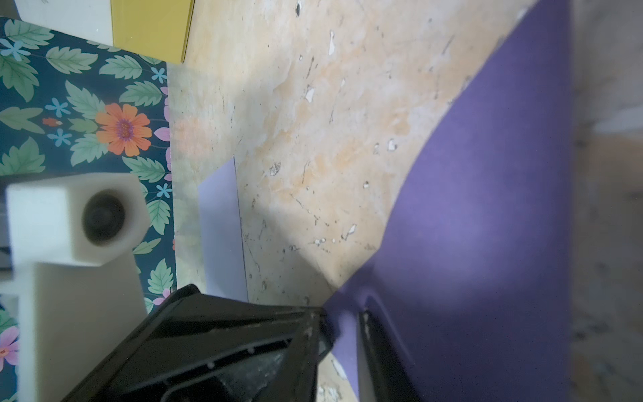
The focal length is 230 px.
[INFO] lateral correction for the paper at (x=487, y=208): 1.5 inches right
